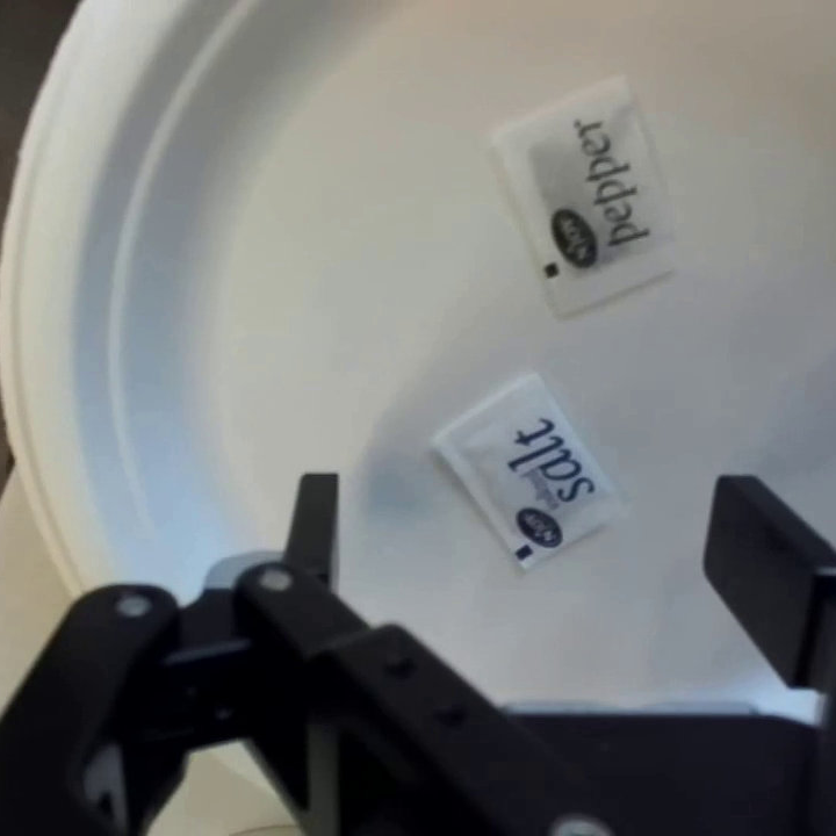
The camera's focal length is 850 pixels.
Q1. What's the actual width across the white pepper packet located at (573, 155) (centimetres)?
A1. About 2.8 centimetres.

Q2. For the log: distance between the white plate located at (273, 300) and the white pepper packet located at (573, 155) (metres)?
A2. About 0.063 metres.

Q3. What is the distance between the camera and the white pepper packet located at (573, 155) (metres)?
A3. About 0.160 metres.

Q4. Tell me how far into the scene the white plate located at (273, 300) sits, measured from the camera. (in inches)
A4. About 6.5 inches.

